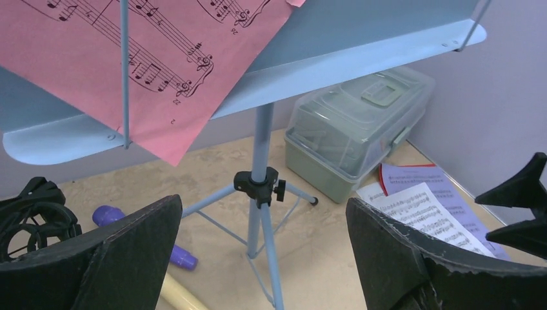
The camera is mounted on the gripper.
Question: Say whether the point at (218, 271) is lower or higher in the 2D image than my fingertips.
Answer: Lower.

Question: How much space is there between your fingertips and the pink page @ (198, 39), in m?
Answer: 0.098 metres.

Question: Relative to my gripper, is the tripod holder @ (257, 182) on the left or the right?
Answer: Left.

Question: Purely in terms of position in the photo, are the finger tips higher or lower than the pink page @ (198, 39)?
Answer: Lower.

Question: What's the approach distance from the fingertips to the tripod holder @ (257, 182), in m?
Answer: 0.140 metres.

